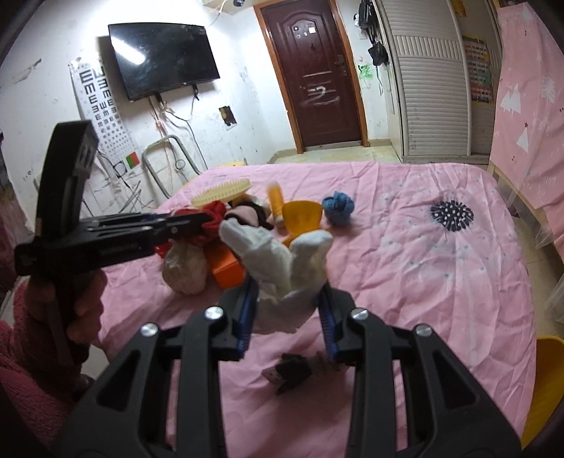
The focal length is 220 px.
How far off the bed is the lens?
It's 14.0 cm up.
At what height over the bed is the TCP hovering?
The tips are 3.7 cm up.
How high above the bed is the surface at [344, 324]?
It's 6.0 cm up.
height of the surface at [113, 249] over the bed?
It's 9.5 cm up.
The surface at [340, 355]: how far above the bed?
Its height is 6.2 cm.
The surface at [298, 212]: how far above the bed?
It's 2.4 cm up.
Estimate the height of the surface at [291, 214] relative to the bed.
It's 2.2 cm up.
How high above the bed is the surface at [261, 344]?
Its height is 0.0 cm.
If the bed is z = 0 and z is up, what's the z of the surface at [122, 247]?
It's 9.3 cm up.
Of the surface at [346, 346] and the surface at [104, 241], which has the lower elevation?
It's the surface at [346, 346].
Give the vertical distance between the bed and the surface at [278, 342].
Its height is 0.0 cm.
